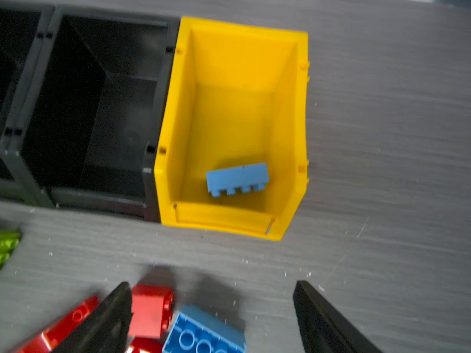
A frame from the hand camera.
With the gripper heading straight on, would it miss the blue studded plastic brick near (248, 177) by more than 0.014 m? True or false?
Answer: true
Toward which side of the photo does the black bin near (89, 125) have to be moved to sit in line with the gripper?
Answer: right
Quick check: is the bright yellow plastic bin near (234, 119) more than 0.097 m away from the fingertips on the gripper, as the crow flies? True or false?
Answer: true
